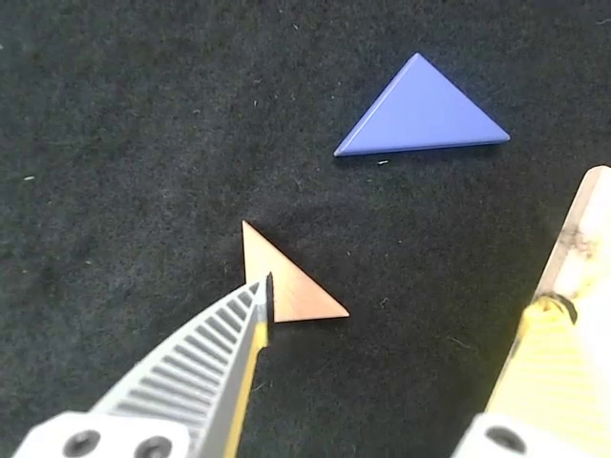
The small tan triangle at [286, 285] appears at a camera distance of 0.144 m.
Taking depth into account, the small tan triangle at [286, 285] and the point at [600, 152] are 0.134 m apart.
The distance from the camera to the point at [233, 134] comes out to 0.154 m.
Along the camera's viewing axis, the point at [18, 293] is 0.141 m out.
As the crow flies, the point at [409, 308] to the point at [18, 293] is 0.132 m.
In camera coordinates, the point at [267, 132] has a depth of 0.156 m.
